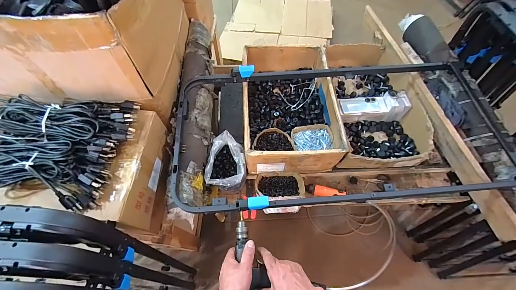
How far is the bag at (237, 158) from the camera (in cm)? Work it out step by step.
Opposite edges: (225, 130), (225, 190)
Physical span ≈ 22.1 cm
Apparent span = 190 - 130 = 60 px
Focal length ≈ 230 px
Depth = focal length × physical span / apparent span = 230 × 22.1 / 60 = 84.7 cm
